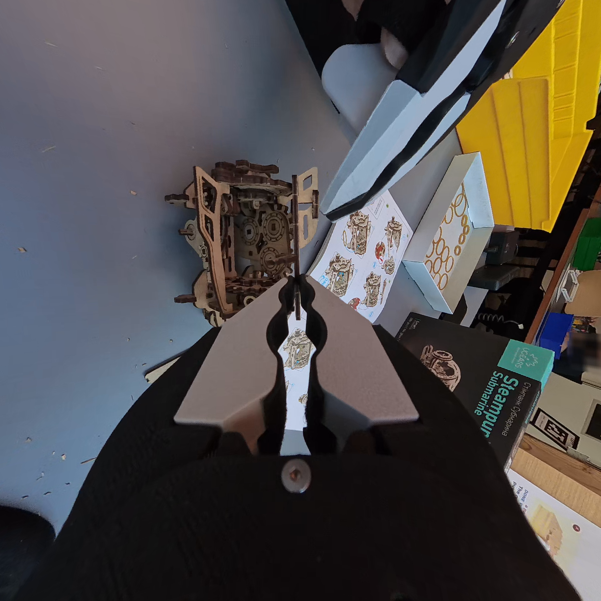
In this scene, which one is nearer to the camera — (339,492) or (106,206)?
(339,492)

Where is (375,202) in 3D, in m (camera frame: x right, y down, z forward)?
(0.087, -0.113, 0.291)

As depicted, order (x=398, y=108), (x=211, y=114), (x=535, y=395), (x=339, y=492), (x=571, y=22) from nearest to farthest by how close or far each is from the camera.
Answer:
(x=339, y=492) → (x=398, y=108) → (x=211, y=114) → (x=535, y=395) → (x=571, y=22)

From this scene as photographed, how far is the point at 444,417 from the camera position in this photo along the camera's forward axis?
6.5cm

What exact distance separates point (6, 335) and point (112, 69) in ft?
0.51

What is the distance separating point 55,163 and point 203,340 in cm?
13.4

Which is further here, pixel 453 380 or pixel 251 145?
pixel 453 380

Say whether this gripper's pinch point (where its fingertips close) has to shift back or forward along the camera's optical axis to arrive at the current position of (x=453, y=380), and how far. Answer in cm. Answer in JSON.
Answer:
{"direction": "forward", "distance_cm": 16.4}

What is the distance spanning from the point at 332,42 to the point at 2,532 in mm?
387

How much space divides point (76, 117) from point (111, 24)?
52 mm

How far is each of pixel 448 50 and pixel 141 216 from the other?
174 millimetres

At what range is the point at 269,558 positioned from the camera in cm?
4.0

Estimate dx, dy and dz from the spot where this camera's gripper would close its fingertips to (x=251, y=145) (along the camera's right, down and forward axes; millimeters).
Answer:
(-36, -105, 39)

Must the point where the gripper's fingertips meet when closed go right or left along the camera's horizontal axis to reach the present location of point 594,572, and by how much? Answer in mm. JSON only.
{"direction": "right", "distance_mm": 339}

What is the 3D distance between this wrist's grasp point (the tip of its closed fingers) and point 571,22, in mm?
559

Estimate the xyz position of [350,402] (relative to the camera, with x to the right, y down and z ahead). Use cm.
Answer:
(1.3, 2.8, 6.8)

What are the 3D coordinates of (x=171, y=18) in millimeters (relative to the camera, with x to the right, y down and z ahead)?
(-75, -163, 146)

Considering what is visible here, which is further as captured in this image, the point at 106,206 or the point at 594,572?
the point at 594,572

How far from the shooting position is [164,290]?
179 mm

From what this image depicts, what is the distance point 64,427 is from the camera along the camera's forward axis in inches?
6.37

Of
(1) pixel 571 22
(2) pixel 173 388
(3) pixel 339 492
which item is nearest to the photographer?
(3) pixel 339 492

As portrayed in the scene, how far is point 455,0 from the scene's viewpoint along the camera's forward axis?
0.09 meters

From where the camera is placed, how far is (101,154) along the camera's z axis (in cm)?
14.2

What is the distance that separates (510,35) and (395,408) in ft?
0.56

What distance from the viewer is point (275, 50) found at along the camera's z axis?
0.19 metres

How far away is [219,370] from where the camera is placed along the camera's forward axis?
0.256 feet

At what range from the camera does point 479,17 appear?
9.2 cm
